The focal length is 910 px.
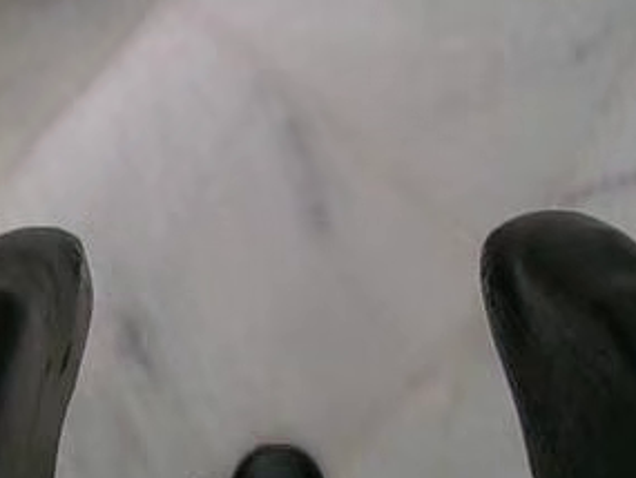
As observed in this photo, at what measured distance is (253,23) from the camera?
26.12 inches

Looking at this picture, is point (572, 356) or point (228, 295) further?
point (228, 295)

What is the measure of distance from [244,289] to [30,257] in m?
0.56

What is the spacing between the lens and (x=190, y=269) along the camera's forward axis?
0.65 metres

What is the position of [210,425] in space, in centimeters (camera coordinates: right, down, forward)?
(-7.7, 13.0, 63.9)

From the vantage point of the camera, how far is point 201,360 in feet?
2.11

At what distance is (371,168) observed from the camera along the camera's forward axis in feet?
2.15

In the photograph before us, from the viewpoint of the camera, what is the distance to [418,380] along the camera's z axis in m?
0.64

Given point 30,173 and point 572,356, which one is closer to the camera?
point 572,356

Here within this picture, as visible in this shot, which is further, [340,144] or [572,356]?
[340,144]

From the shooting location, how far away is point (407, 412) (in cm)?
64.2

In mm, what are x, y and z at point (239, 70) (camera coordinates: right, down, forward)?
(-59, -126, 660)

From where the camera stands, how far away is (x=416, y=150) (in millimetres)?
657

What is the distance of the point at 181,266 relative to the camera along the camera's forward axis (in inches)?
25.51

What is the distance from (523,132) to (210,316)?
0.848ft

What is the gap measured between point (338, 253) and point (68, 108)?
0.746ft

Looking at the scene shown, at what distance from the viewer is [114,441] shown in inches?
25.05

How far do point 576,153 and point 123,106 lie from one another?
0.33 metres

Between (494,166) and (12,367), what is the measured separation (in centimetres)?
60.8

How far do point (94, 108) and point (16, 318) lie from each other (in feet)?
1.99

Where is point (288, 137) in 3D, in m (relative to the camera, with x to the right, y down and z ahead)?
(-0.022, -0.075, 0.657)
